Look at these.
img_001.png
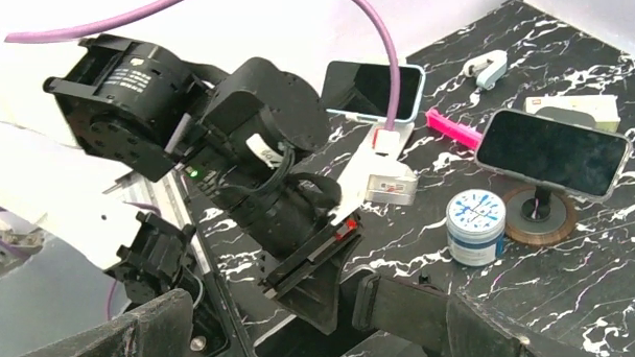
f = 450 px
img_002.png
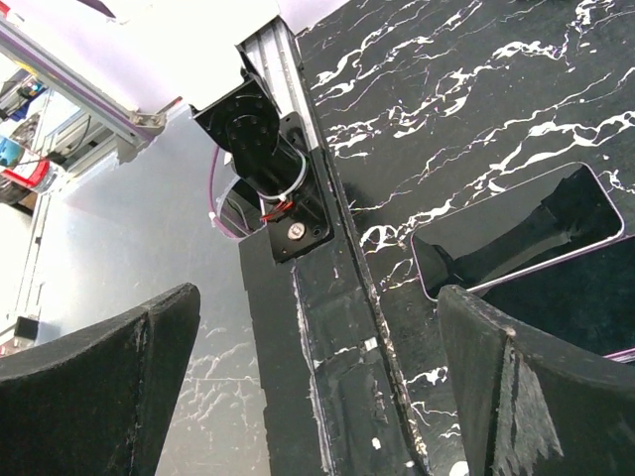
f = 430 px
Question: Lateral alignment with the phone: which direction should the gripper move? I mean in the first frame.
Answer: right

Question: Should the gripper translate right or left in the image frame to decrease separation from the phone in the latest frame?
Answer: right

